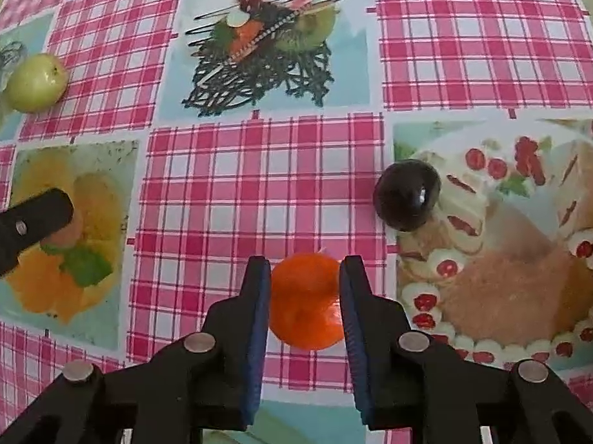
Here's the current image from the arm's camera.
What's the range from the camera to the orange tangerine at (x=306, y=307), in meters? 0.119 m
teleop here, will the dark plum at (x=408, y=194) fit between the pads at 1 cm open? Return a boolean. False
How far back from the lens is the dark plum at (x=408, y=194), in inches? 5.5 in
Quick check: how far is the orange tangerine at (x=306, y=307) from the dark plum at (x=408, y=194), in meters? 0.055 m
